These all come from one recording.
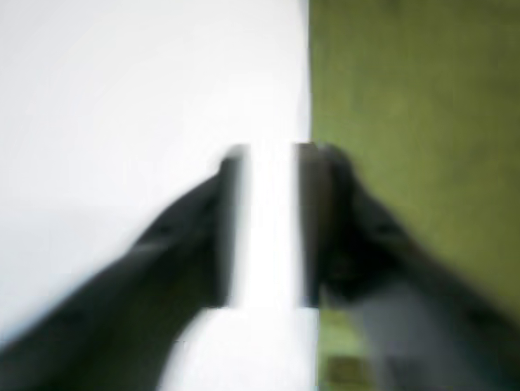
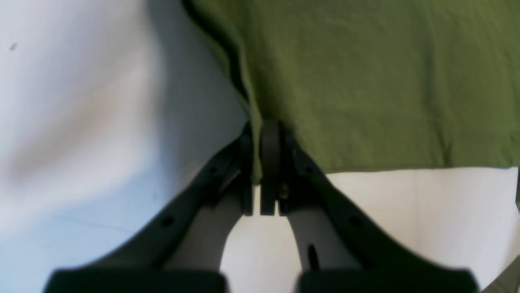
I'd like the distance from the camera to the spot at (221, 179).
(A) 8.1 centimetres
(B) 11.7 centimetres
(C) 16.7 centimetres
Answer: (A)
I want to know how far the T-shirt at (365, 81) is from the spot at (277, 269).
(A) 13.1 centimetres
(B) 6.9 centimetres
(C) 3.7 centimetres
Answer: (A)
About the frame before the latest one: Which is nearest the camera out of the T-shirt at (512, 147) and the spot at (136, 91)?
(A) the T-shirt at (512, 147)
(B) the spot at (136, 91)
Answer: (A)
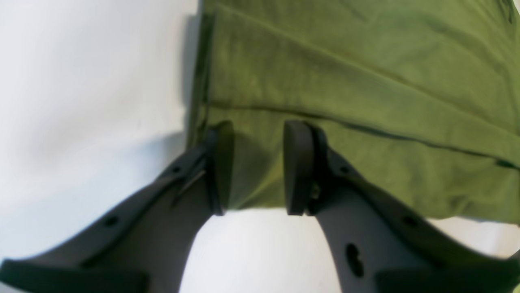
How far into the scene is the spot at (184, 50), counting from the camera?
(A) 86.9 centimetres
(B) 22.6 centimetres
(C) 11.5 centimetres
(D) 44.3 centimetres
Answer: (C)
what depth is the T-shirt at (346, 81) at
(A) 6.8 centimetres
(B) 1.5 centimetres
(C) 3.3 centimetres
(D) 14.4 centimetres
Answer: (D)
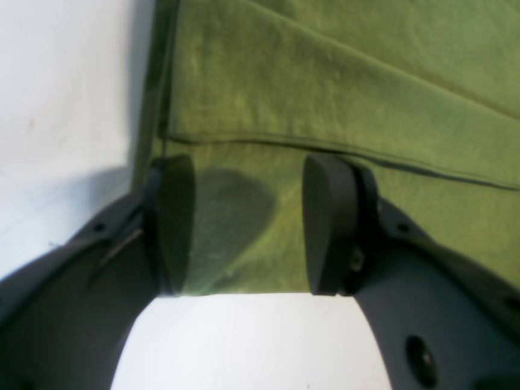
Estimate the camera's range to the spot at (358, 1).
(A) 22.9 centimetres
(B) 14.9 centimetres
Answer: (B)
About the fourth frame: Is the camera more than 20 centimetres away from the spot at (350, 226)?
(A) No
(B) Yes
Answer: (A)
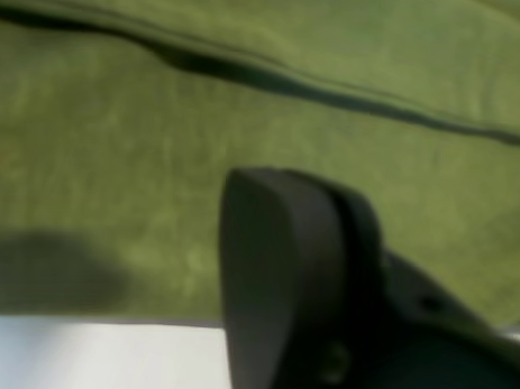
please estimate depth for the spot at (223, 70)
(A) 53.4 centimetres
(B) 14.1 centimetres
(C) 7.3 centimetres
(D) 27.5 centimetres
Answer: (B)
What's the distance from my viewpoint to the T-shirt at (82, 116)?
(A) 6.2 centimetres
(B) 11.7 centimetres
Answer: (B)
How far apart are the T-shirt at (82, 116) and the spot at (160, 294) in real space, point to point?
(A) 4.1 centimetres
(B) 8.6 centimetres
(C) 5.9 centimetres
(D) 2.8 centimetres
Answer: (A)
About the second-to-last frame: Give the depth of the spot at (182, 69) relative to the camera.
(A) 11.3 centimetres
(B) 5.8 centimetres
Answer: (A)
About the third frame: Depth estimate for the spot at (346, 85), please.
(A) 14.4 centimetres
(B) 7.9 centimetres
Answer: (A)
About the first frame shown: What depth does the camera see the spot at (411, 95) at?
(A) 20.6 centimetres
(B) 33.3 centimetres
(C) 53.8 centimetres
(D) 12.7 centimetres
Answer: (A)
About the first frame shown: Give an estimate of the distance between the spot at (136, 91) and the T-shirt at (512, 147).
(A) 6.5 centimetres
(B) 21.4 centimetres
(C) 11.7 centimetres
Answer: (B)
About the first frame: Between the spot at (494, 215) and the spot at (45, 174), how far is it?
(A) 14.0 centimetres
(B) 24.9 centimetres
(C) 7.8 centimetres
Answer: (B)
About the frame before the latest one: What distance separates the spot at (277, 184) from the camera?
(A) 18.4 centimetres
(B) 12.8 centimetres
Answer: (B)
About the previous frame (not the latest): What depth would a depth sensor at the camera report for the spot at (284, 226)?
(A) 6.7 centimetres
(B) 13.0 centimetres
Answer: (B)
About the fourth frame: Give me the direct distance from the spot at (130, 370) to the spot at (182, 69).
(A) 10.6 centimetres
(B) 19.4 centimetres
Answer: (A)
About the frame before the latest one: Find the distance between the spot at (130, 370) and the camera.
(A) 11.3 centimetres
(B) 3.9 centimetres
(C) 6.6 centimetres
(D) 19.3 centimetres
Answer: (A)
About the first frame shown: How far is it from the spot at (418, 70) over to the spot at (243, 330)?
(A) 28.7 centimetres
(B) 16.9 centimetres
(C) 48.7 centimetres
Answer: (B)
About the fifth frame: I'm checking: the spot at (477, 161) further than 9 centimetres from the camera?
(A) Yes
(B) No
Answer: (A)
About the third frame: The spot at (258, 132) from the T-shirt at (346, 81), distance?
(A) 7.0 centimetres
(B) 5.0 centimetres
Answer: (A)
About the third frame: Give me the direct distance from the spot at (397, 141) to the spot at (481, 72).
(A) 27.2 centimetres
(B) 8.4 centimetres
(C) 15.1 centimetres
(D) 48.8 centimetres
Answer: (C)
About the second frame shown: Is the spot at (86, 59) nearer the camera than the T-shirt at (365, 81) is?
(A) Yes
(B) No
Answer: (A)
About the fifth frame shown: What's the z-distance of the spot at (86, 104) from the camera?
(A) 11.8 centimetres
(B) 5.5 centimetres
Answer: (A)
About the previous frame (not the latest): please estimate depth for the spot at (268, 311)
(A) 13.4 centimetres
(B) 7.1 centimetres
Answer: (A)
